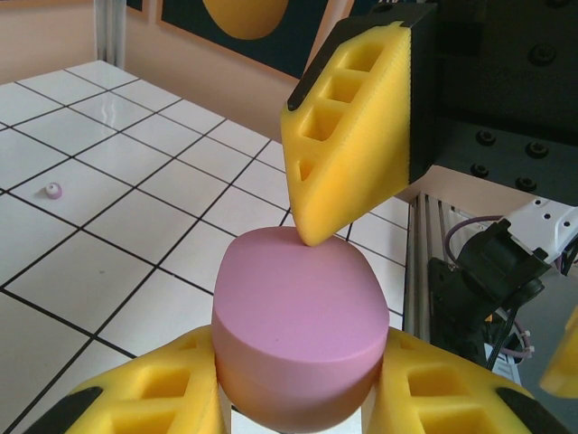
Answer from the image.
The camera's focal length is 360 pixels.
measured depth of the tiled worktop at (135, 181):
497 mm.
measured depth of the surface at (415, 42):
100 mm.
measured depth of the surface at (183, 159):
570 mm.
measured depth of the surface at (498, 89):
113 mm.
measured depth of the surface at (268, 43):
681 mm.
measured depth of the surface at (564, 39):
92 mm.
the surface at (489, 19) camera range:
100 mm.
